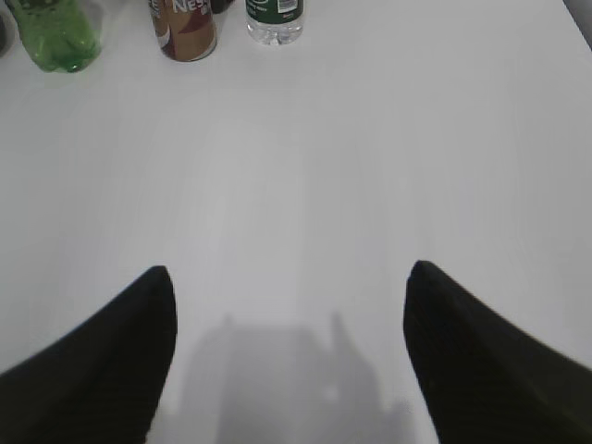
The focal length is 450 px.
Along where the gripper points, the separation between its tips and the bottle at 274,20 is 31.7 cm.
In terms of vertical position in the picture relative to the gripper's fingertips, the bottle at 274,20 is further up.
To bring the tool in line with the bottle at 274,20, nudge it left.
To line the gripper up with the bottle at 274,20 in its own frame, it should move 1.0 cm left and 5.6 cm up.
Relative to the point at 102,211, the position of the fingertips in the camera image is lower.
